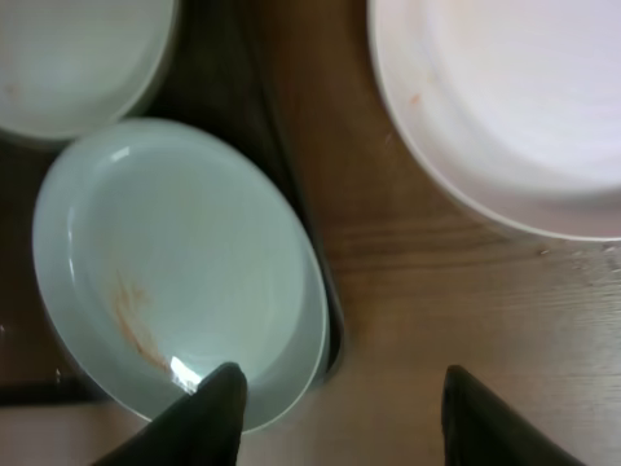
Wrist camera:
Please estimate how far the spot at [146, 42] lies from the white plate at [564, 104]. Measure in centimeters. No need to be exact. Answer: about 20 cm
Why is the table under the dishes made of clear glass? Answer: It isn't; it looks like brown wood.
Please tell me whether the spot at [184, 370] or the spot at [146, 42] is farther from the camera. Answer: the spot at [184, 370]
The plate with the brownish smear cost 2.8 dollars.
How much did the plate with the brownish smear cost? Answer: 2.8 dollars
Hey, which is nearer the camera, the blue-grey plate at [176, 266] or the spot at [472, 104]? Answer: the spot at [472, 104]
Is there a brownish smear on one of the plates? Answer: Yes, there is.
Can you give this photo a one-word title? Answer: Dishes
How far into the scene is the white plate at [564, 104], counting from the camera (centimeters)? No need to be exact. Answer: about 17 cm
